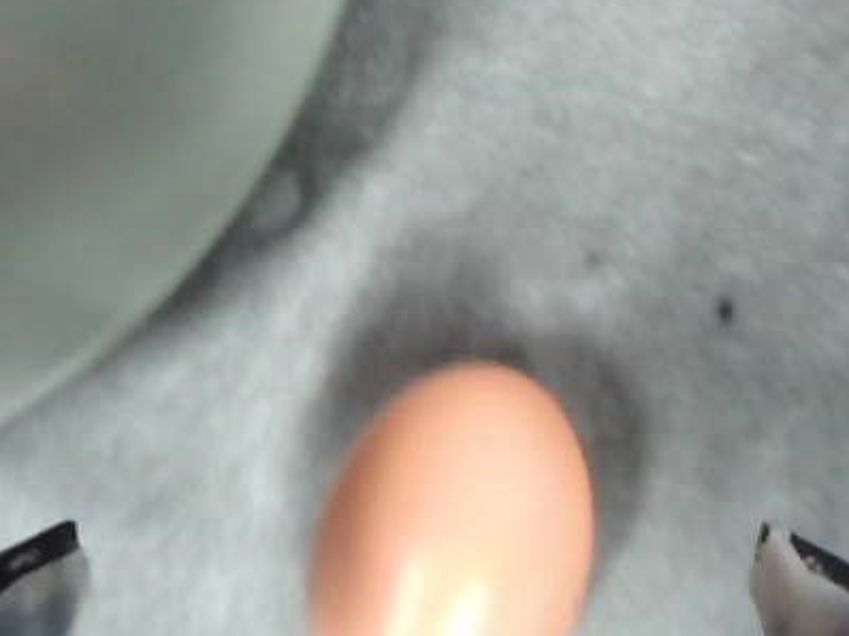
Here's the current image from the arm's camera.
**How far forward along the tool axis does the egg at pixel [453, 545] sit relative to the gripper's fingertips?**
6 millimetres

